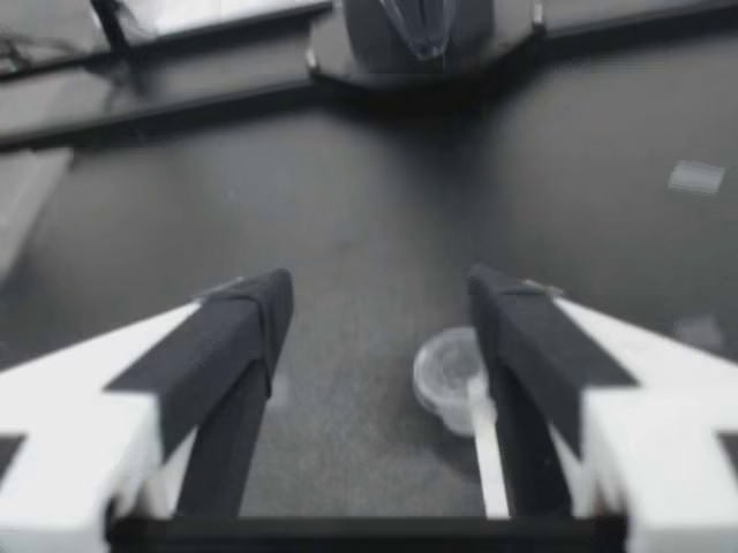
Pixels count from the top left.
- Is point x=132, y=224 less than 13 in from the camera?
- No.
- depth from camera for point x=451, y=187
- Approx. 500 mm.
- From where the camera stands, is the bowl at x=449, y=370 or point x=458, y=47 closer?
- The bowl at x=449, y=370.
